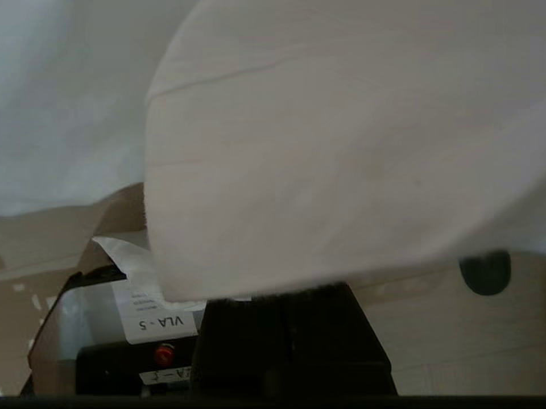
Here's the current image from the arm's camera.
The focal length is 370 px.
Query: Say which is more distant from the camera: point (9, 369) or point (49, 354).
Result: Point (9, 369)
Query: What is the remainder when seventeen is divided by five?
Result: The remainder is two.
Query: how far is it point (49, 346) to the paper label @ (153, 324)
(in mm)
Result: About 174 millimeters
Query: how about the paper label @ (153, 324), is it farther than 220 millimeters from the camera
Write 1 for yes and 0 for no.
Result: 1
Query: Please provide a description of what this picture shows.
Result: A large piece of white fabric hangs close to the camera, partly covering the view of a light-coloured floor and some dark equipment bearing white labels.
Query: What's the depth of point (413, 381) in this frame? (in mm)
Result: About 834 millimeters
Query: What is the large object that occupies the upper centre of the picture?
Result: A piece of white fabric.
